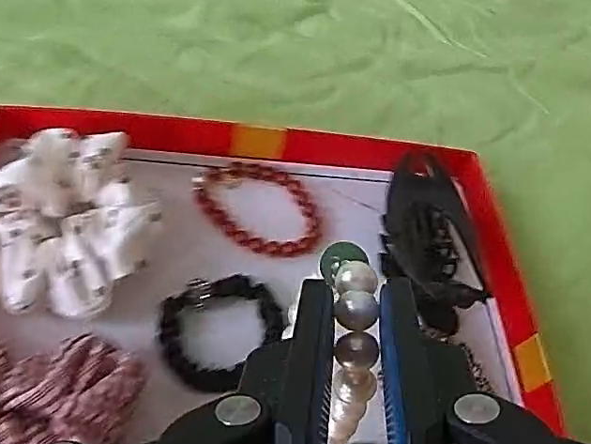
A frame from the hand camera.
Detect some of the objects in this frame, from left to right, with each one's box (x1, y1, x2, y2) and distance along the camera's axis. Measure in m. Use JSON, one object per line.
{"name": "black bead bracelet", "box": [158, 275, 285, 394], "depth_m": 0.239}
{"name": "red bead bracelet", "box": [195, 161, 323, 258], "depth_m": 0.297}

